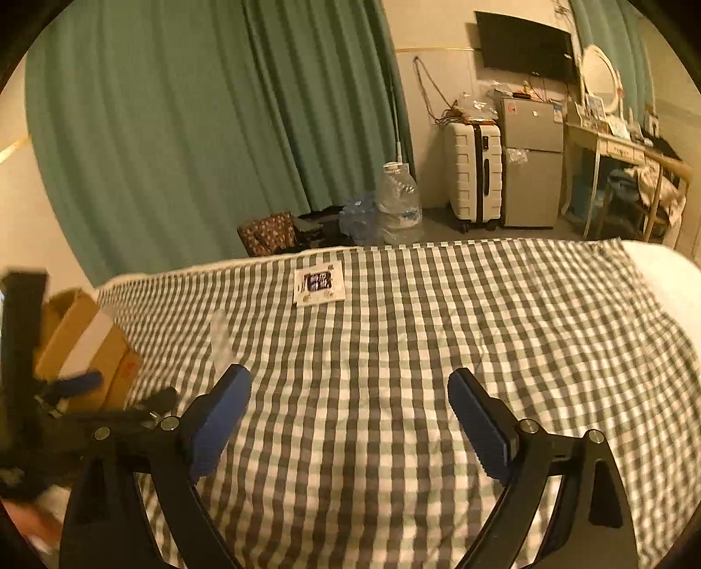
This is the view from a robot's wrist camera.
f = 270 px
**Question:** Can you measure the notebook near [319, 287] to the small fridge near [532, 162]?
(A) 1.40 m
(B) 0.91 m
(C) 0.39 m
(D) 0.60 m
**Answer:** A

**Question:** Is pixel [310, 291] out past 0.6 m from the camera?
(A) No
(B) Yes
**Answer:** A

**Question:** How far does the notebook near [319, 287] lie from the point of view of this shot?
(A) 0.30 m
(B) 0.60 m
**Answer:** A

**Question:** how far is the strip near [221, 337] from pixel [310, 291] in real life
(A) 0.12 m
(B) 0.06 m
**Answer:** A

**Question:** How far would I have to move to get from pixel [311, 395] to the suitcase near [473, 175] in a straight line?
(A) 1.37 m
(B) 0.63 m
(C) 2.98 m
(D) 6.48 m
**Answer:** A

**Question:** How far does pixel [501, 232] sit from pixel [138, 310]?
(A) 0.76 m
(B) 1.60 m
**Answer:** B

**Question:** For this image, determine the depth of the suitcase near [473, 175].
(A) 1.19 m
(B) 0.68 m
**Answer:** A

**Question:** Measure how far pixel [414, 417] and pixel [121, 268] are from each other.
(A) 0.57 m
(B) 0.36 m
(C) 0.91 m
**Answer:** C

